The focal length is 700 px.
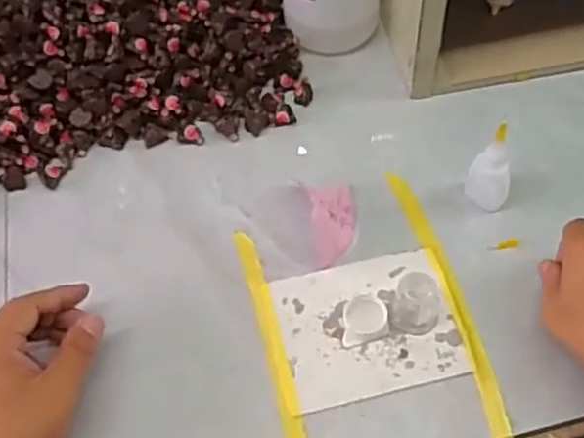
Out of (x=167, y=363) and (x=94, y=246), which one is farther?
(x=94, y=246)

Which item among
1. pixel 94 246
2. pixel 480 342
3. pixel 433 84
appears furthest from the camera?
pixel 433 84

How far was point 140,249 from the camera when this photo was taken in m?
0.571

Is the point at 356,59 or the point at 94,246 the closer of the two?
the point at 94,246

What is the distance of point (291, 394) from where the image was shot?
0.497 m

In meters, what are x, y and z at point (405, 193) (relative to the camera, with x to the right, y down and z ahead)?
(0.095, -0.022, 0.584)

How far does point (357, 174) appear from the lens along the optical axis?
59.6 cm

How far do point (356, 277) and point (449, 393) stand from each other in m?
0.112

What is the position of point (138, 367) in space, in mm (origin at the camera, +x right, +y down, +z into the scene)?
(-110, 107, 512)

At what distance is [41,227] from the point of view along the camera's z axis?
23.40 inches

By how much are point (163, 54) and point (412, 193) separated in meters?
0.254

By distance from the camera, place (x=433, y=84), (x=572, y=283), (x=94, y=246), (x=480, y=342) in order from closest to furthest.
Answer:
1. (x=572, y=283)
2. (x=480, y=342)
3. (x=94, y=246)
4. (x=433, y=84)

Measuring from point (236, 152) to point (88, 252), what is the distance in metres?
0.150

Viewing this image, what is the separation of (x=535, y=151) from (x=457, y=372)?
0.703ft

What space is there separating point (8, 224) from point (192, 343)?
0.199 meters

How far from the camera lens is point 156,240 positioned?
0.576 m

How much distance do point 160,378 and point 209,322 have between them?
0.055 meters

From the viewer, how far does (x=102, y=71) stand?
0.627 metres

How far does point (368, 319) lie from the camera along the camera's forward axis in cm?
51.2

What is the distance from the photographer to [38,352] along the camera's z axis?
0.520 metres

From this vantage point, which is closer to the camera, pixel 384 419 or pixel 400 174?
pixel 384 419

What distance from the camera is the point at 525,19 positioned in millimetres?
672

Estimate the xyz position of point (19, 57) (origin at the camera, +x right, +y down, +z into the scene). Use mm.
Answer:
(-236, -140, 620)
